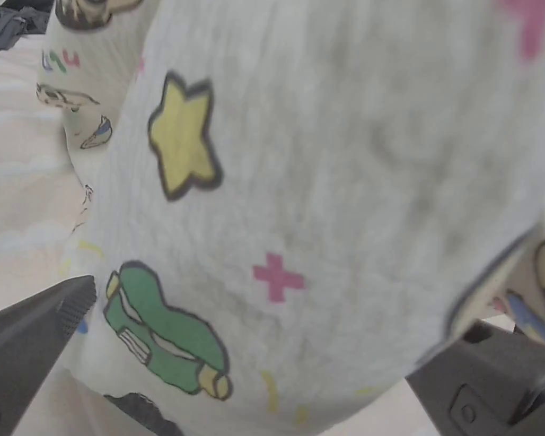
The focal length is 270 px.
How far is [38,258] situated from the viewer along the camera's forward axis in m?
0.13

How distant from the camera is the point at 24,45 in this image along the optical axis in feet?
0.82

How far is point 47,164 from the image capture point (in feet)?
0.55

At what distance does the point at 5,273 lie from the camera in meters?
0.11

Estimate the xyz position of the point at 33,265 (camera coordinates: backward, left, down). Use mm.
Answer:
(-124, 133, 36)

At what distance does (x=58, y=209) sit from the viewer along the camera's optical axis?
0.15 meters

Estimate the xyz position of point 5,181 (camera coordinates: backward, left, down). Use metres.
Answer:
(-0.141, 0.190, -0.014)

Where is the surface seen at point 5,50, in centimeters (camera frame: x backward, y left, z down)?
(-22.7, 38.4, -21.9)

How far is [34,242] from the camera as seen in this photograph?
13.1cm

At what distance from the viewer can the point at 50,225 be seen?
142 mm

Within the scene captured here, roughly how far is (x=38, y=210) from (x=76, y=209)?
0.087 feet

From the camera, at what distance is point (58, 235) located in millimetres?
142

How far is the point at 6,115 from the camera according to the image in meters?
0.17
